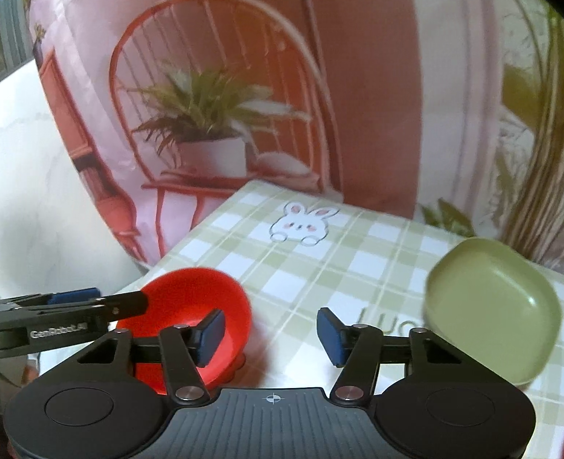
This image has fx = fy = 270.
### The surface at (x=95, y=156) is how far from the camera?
around 545 mm

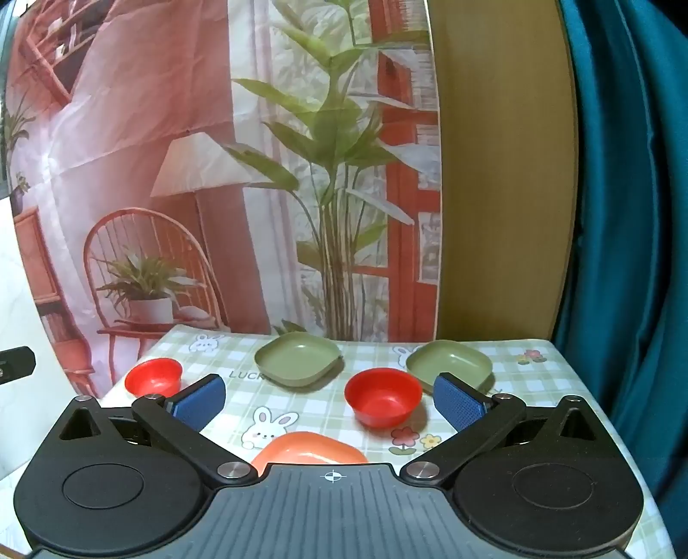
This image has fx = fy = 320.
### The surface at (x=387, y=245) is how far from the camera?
around 633 mm

